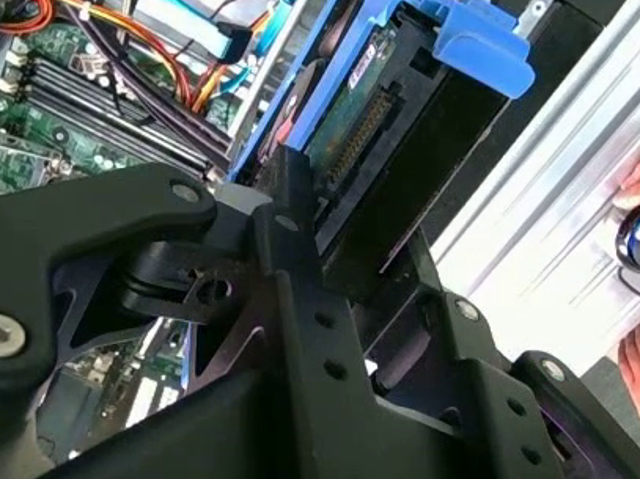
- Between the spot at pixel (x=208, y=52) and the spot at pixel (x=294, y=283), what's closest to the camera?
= spot at pixel (x=294, y=283)
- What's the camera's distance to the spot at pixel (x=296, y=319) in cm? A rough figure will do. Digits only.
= 9
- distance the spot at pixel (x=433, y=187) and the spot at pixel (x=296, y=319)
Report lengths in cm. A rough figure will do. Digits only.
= 6
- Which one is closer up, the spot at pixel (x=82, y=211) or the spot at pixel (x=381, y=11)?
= spot at pixel (x=82, y=211)
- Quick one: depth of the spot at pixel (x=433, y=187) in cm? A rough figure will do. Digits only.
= 13
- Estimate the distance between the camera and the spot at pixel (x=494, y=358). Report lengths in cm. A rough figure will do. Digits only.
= 12
